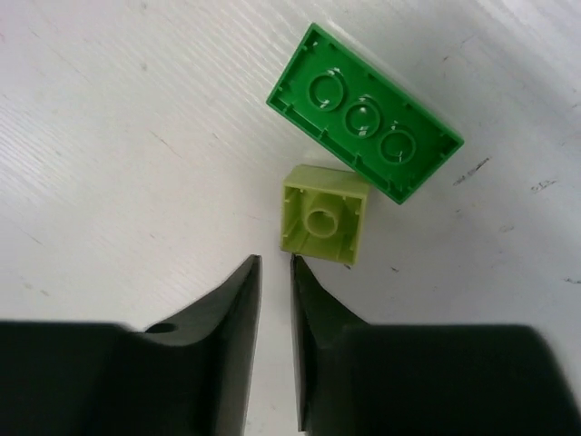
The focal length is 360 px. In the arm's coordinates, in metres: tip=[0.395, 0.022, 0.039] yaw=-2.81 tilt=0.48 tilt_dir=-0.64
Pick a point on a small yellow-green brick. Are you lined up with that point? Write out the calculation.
Small yellow-green brick: at (323, 214)
Where the gripper would land: (293, 233)
Gap right in the picture ≈ 0.018 m
Gap up in the picture ≈ 0.022 m
Picture right, in the arm's axes = (cos(yaw), sin(yaw)) = (cos(-2.81), sin(-2.81)) = (-0.946, -0.326)
Picture up, in the arm's axes = (-sin(yaw), cos(yaw)) = (0.326, -0.946)
Move = gap right × picture right + gap up × picture up = 0.018 × (-0.946, -0.326) + 0.022 × (0.326, -0.946) = (-0.010, -0.027) m
Target = tip + move = (0.395, 0.022) + (-0.010, -0.027) = (0.385, -0.005) m
Distance to move = √((-0.010)² + (-0.027)²) = 0.029 m
Lined up (within 0.02 m)? 0.029 ≥ 0.02, so no
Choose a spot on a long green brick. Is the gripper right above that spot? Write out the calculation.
Long green brick: at (365, 113)
Where the gripper would land: (293, 233)
Gap right in the picture ≈ 0.029 m
Gap up in the picture ≈ 0.061 m
Picture right, in the arm's axes = (cos(yaw), sin(yaw)) = (cos(-2.81), sin(-2.81)) = (-0.946, -0.326)
Picture up, in the arm's axes = (-sin(yaw), cos(yaw)) = (0.326, -0.946)
Move = gap right × picture right + gap up × picture up = 0.029 × (-0.946, -0.326) + 0.061 × (0.326, -0.946) = (-0.008, -0.067) m
Target = tip + move = (0.395, 0.022) + (-0.008, -0.067) = (0.387, -0.045) m
Distance to move = √((-0.008)² + (-0.067)²) = 0.067 m
Lined up (within 0.02 m)? 0.067 ≥ 0.02, so no
